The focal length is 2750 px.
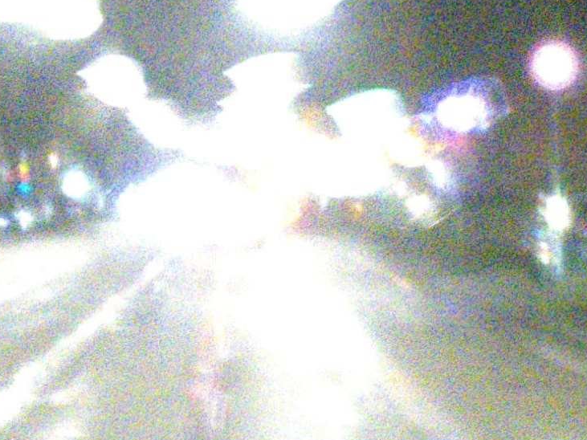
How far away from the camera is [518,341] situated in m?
36.8

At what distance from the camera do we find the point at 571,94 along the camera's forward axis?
36.8 m

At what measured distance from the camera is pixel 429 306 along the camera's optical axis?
36.8m

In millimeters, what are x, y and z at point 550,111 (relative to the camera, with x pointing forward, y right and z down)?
(36791, 3424, -1444)

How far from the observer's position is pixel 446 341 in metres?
37.0

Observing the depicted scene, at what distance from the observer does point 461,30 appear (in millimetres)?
36767

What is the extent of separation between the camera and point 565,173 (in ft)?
121

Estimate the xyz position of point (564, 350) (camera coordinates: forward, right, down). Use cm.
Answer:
(3674, 362, 173)

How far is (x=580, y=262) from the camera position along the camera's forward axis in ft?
121

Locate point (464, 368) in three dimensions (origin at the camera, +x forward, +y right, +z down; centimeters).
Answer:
(3679, 229, 197)

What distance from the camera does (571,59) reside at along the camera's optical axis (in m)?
36.7

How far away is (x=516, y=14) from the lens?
36.7 m
